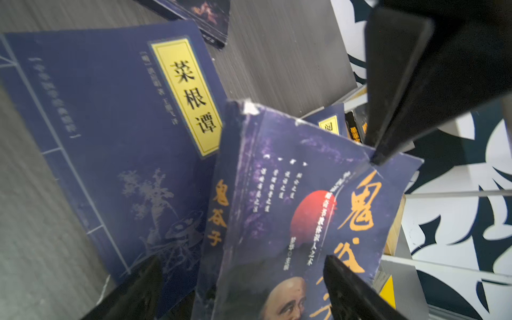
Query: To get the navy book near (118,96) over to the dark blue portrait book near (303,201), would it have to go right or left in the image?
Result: right
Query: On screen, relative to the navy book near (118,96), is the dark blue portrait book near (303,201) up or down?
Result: down
